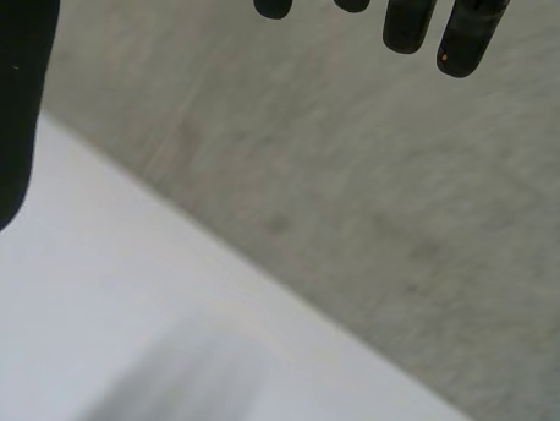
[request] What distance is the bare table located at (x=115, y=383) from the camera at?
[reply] Measured from the camera, the bare table located at (x=115, y=383) is 0.40 meters away.
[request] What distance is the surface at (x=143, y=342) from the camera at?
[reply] Measured from the camera, the surface at (x=143, y=342) is 0.45 meters away.
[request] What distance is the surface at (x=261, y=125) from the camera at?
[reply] Measured from the camera, the surface at (x=261, y=125) is 0.67 meters away.
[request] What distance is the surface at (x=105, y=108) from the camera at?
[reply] Measured from the camera, the surface at (x=105, y=108) is 0.71 meters away.
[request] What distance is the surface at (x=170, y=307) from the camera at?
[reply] Measured from the camera, the surface at (x=170, y=307) is 0.52 meters away.
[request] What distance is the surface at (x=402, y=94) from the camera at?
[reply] Measured from the camera, the surface at (x=402, y=94) is 0.62 meters away.
